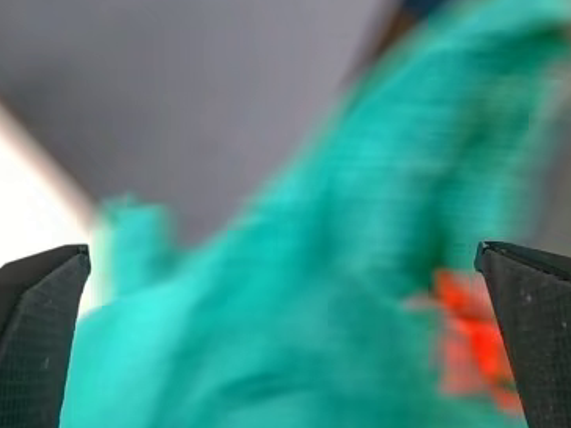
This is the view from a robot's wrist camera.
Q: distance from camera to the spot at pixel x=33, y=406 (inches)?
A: 3.0
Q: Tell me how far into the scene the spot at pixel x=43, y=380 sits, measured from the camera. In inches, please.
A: 3.1
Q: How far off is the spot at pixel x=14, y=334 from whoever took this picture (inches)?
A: 2.7
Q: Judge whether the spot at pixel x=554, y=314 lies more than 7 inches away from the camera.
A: no
